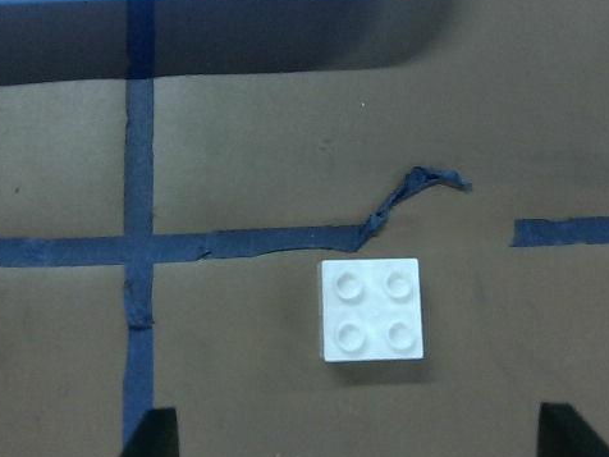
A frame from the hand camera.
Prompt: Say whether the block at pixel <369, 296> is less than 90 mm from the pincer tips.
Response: Yes

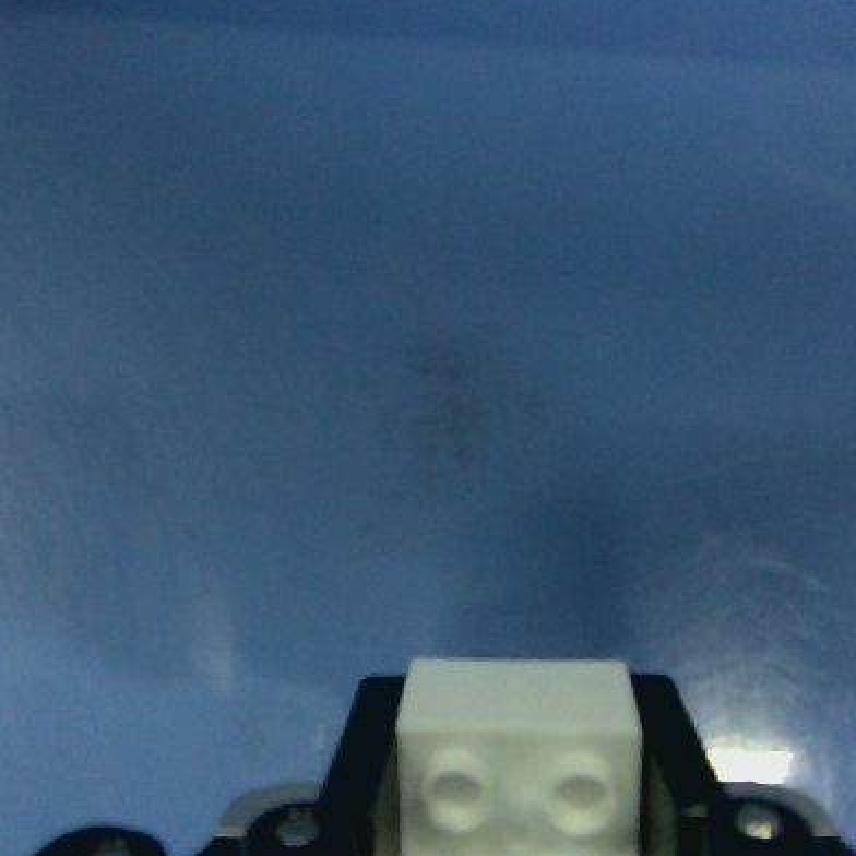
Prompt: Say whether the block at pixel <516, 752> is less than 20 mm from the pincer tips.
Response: No

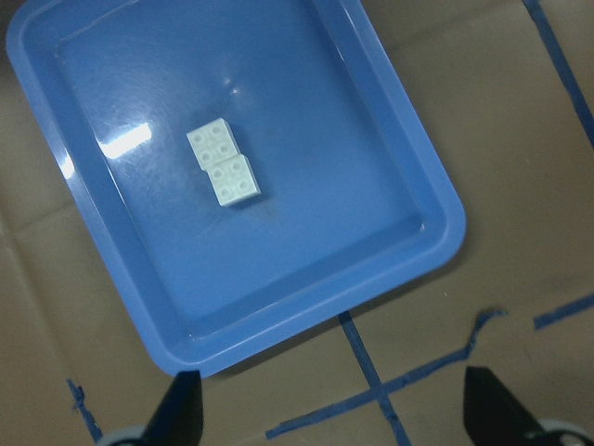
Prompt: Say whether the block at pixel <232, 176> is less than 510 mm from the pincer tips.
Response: Yes

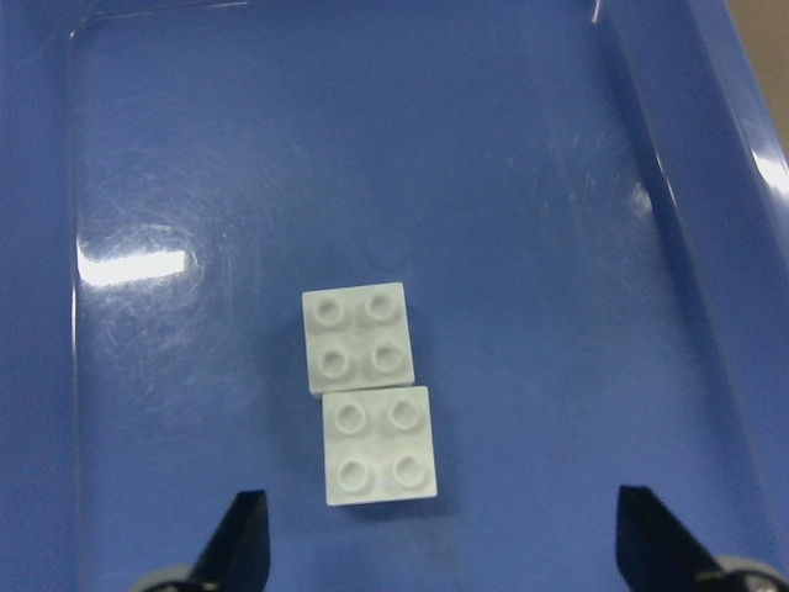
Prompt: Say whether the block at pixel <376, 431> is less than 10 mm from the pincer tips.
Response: No

